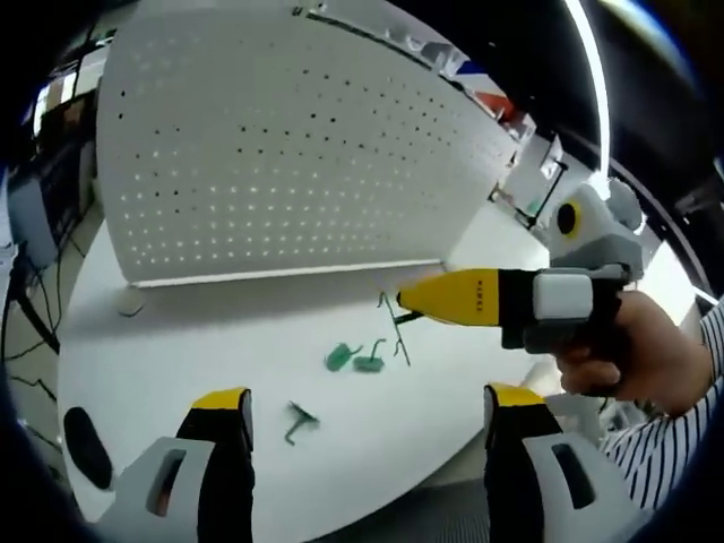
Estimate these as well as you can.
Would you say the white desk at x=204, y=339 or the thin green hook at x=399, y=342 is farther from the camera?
The thin green hook.
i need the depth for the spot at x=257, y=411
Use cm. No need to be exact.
22 cm.
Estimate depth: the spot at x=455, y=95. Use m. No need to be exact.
0.27 m.
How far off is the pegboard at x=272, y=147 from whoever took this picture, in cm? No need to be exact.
24 cm.
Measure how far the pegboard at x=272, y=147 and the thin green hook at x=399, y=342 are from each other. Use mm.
329 mm.
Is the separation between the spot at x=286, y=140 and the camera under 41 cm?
Yes.
